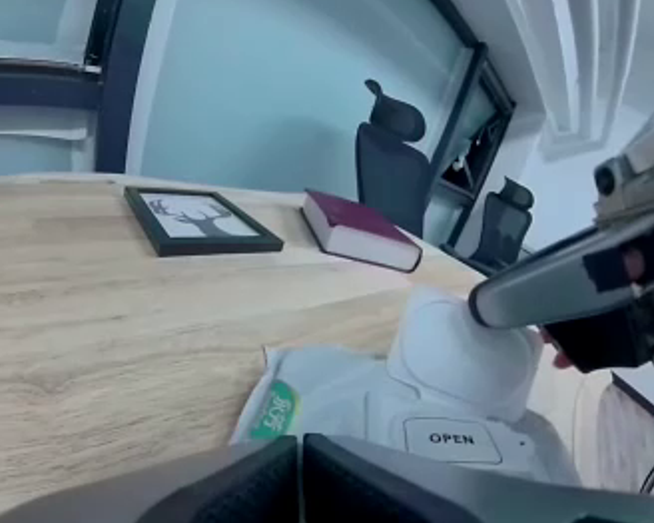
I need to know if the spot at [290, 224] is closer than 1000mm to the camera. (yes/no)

yes

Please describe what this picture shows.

The picture shows a light wooden table holding a framed deer picture, a dark red book and a white pack with its lid raised, with robotic grippers in the foreground and office chairs behind the table.

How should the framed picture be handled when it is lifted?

It should be grasped firmly by the edges of its frame, without pressing on the picture surface.

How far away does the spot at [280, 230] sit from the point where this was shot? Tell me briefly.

451mm from the camera.

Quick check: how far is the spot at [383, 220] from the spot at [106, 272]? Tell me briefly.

452mm or so.

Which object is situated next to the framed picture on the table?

A thick book with a dark red cover

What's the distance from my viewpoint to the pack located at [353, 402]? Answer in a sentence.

It's about 130mm away.

